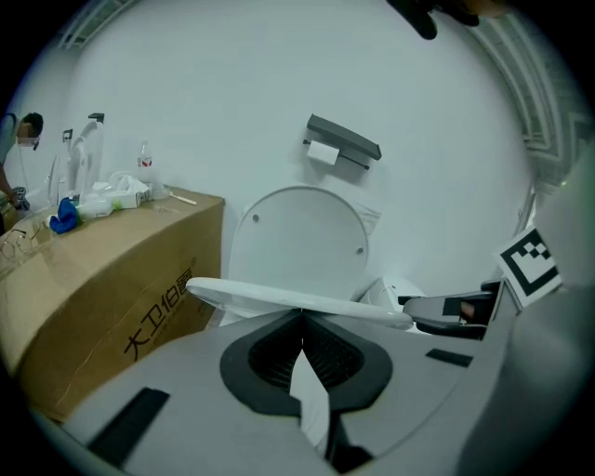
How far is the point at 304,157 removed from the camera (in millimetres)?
517

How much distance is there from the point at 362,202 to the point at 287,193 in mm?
430

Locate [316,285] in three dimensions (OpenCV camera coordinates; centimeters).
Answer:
(4.9, 13.2, 38.1)

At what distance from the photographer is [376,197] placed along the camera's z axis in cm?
58.5

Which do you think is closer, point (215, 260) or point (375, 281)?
point (215, 260)

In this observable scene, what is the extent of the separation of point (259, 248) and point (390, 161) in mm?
645

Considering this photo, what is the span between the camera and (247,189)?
56.9 cm

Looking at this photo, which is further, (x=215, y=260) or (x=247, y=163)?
(x=215, y=260)

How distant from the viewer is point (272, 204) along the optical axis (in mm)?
315

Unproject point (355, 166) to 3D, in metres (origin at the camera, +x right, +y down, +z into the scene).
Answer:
(0.237, -0.303, 0.530)

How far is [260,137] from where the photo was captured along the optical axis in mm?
475

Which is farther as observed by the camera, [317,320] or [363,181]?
[363,181]

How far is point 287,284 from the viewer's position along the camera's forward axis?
38.0cm

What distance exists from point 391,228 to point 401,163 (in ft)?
1.056

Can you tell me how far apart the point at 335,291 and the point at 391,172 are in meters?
0.570

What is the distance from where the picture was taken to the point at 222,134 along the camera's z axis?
1.506ft

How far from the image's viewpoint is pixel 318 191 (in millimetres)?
307
